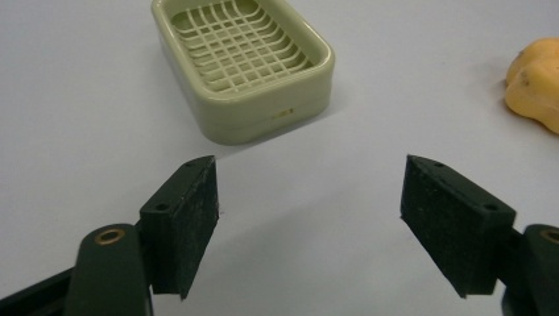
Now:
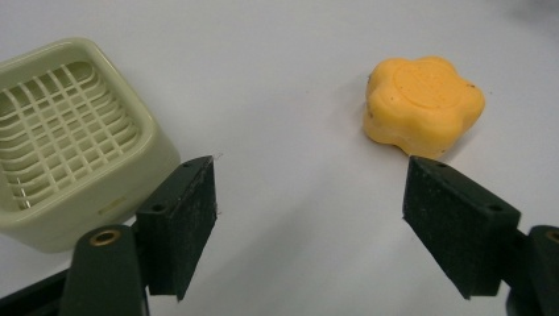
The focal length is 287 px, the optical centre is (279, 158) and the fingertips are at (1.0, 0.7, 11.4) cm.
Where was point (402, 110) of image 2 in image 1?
out of view
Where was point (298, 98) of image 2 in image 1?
[436, 66]
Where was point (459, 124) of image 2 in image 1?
out of view
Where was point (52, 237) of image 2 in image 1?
[229, 127]
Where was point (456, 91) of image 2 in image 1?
out of view
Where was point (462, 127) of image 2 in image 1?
out of view
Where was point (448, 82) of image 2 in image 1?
out of view
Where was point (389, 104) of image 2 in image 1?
[553, 73]
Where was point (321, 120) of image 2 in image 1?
[458, 88]
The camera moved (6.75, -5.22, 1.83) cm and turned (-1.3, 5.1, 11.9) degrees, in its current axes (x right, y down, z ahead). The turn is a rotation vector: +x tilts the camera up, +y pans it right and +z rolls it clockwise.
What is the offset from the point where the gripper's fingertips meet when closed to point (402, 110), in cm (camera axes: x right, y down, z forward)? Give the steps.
In image 1: out of view, so can't triangulate
Estimated depth ≈ 15.2 cm
Right of the camera = (x - centre x) × depth / focal length = (402 - 279) × 15.2 / 287 = 6.5 cm
Down from the camera = (y - centre y) × depth / focal length = (110 - 158) × 15.2 / 287 = -2.5 cm
Offset = (right, down, depth) - fingertips = (6.5, -2.5, 15.2) - (1.0, 0.7, 11.4) = (5.5, -3.2, 3.8) cm
Between the fingers? no
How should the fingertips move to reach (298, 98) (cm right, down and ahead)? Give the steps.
In image 1: (436, 66)
Lens distortion: small
Corrected for the turn = (436, 66) rotated by (1.3, -5.1, -11.9) degrees = (384, 36)
Disparity in x = 384 - 298 = 86 px
Pixels from centre = 384 - 279 = 105 px
Depth = (focal length × move right - pixels from centre × move ahead) / disparity = (287 × 6.75 - 105 × 1.83) / 86 = (1937.25 - 192.15) / 86 = 1745.1 / 86 = 20.3 cm
Right of the camera = (x - centre x) × depth / focal length = (298 - 279) × 20.3 / 287 = 1.3 cm
Down from the camera = (y - centre y) × depth / focal length = (98 - 158) × 20.3 / 287 = -4.2 cm
Offset = (right, down, depth) - fingertips = (1.3, -4.2, 20.3) - (1.0, 0.7, 11.4) = (0.3, -4.9, 8.9) cm
Between the fingers? no
